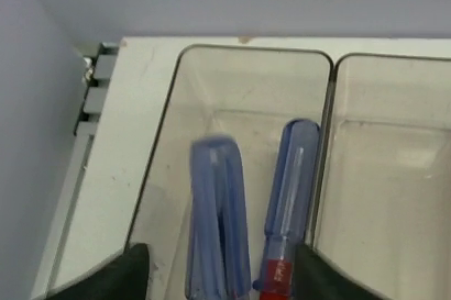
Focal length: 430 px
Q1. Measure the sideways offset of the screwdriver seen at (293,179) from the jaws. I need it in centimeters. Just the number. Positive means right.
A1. 3.3

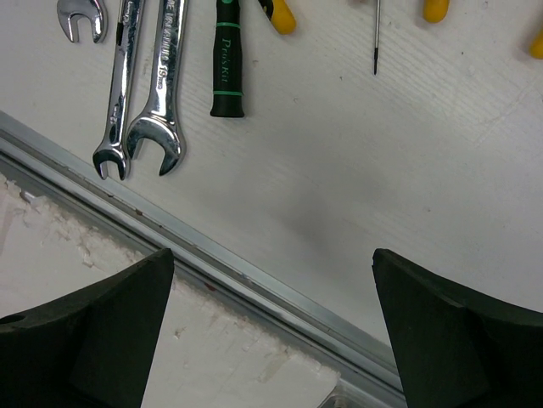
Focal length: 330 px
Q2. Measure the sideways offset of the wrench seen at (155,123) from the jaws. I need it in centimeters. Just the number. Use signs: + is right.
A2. -7.2

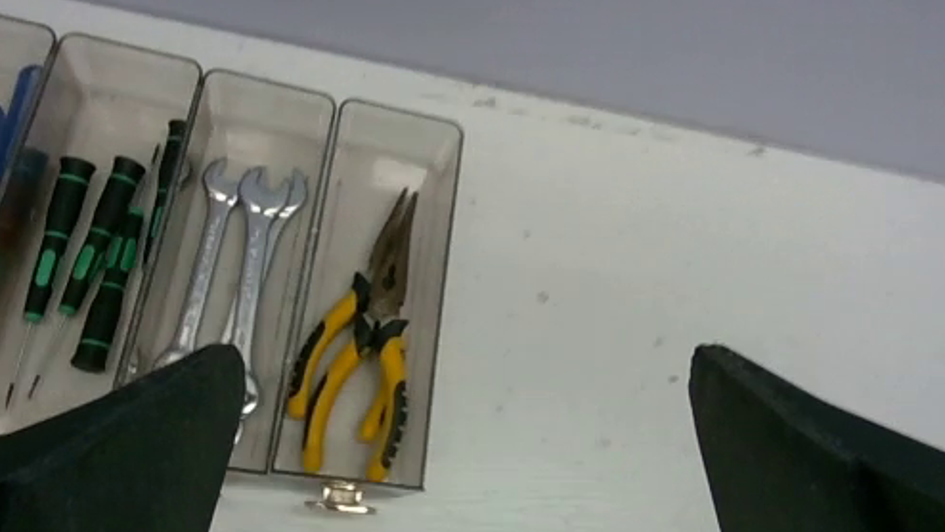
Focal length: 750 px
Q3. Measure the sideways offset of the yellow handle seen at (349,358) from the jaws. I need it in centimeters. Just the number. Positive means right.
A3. -7.9

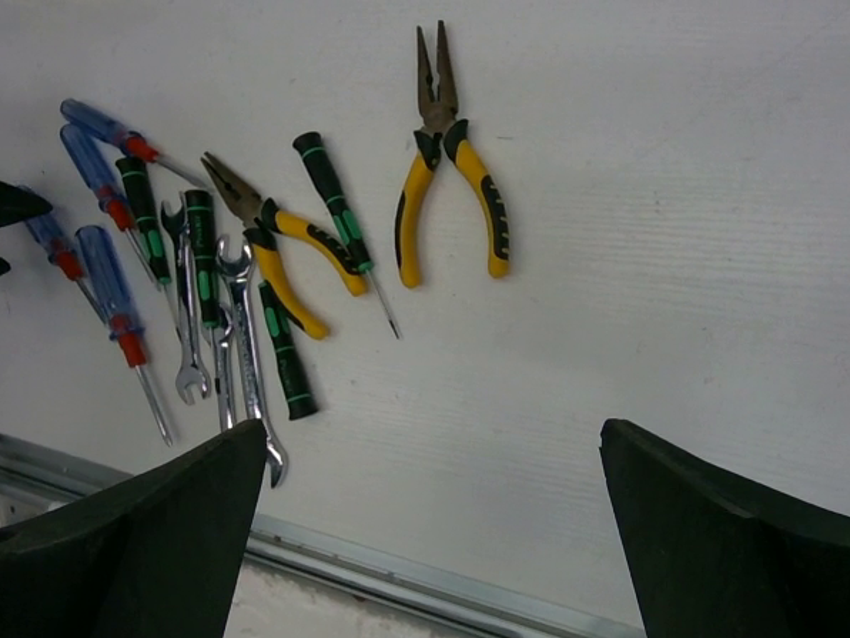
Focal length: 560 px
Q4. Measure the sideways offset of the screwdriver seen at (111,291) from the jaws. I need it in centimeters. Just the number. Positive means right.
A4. -25.0

